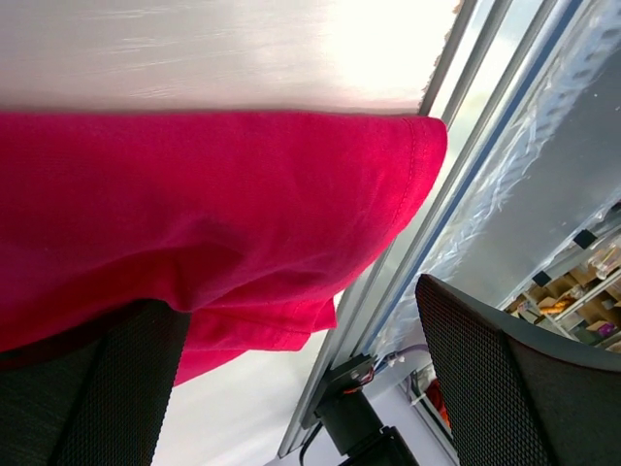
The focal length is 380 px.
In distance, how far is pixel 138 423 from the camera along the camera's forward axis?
10.0 cm

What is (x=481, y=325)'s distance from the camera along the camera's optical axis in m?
0.093

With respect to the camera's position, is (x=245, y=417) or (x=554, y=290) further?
(x=554, y=290)

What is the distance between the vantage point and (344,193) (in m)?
0.129

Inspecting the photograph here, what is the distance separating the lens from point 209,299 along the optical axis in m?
0.124

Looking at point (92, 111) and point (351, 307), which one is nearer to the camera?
point (92, 111)

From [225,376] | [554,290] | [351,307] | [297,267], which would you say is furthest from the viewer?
[554,290]

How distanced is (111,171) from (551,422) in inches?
3.98

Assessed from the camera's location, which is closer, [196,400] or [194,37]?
[194,37]

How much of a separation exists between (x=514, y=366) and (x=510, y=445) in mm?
18

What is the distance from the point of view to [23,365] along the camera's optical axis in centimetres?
6.3

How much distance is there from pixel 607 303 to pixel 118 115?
411.3 centimetres

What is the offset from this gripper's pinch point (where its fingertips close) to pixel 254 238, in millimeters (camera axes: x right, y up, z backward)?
(-14, 17, 36)

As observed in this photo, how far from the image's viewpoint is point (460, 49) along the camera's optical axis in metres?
0.139

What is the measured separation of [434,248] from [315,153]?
187 millimetres

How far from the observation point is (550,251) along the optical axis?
593 millimetres

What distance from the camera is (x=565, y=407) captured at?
0.207 feet

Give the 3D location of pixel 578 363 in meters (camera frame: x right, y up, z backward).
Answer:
(0.045, -0.022, -0.064)

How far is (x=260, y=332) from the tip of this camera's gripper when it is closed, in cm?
3.9

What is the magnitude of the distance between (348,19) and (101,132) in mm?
71

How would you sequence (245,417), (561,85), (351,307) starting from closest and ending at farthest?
(561,85) → (351,307) → (245,417)

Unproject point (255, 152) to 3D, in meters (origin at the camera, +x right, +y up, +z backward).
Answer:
(-0.015, 0.023, -0.105)

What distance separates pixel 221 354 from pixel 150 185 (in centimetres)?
10.9

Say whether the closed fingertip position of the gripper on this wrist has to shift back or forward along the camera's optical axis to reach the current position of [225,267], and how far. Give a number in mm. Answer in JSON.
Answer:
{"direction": "back", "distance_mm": 32}

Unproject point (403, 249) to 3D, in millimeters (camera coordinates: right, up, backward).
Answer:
(62, -10, -260)

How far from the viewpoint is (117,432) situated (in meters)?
0.090

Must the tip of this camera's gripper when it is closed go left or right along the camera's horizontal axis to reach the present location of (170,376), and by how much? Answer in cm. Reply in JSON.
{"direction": "left", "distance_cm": 4.2}
